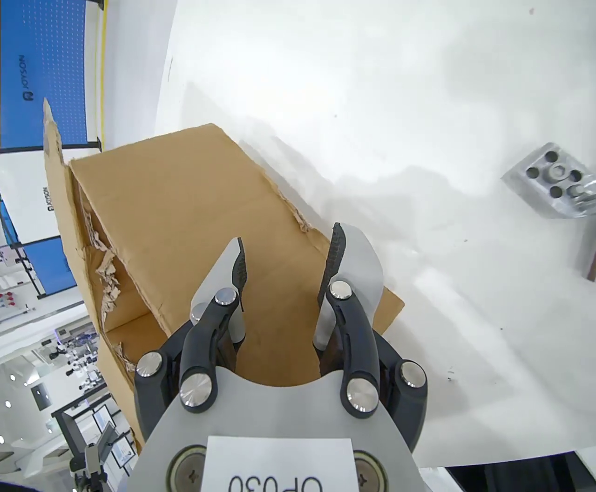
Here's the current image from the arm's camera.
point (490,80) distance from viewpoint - 11.8 centimeters
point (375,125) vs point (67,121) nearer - point (375,125)
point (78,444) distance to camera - 93.4 centimeters
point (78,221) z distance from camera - 19.8 centimeters
